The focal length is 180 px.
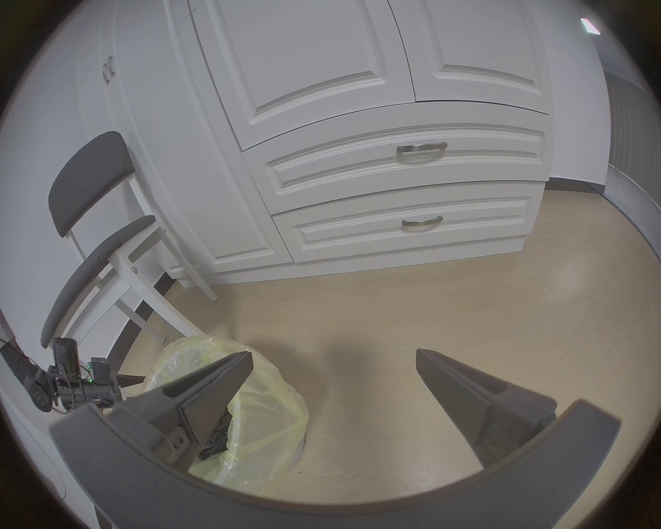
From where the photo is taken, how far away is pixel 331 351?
0.414 meters

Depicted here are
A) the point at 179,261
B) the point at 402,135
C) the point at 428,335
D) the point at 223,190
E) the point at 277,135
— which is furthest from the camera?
the point at 179,261

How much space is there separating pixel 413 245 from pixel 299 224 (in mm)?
330

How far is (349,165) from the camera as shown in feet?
1.185

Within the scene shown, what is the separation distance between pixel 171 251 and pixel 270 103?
0.575 meters

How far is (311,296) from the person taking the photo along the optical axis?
1.870 ft

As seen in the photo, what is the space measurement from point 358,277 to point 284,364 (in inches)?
13.35

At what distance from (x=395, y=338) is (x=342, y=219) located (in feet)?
1.073

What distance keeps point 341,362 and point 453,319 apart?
0.294 meters

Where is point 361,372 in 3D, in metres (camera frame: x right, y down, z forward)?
(0.070, 0.236, 0.357)

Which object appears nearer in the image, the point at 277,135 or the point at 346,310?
the point at 277,135

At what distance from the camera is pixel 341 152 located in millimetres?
343

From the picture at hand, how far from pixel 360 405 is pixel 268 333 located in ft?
1.073

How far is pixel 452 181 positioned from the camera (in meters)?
0.339

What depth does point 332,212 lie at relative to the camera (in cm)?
45.0

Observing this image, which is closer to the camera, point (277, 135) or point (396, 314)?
point (277, 135)

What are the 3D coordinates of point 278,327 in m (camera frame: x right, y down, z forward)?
(-0.155, 0.186, 0.511)

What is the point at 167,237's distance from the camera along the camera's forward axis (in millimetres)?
490

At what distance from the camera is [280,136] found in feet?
1.078

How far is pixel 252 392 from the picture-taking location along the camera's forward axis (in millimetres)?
161

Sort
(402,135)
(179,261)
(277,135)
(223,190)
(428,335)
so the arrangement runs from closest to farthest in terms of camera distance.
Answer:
(402,135) < (277,135) < (428,335) < (223,190) < (179,261)

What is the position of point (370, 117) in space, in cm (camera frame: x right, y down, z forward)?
(8.0, -29.0, 28.7)

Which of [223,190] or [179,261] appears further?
[179,261]
